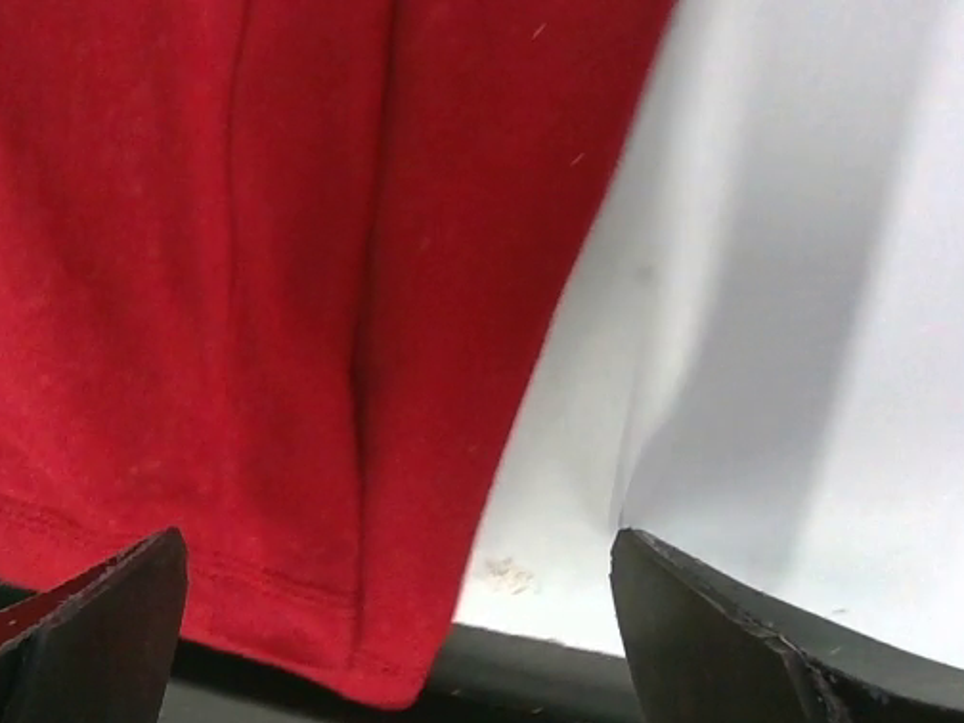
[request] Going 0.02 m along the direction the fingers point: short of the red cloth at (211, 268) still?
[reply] yes
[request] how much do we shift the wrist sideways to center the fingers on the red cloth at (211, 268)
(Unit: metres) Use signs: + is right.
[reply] -0.038
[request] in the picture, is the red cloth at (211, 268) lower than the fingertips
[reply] no
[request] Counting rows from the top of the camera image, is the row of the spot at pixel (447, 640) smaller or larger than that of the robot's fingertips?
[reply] larger
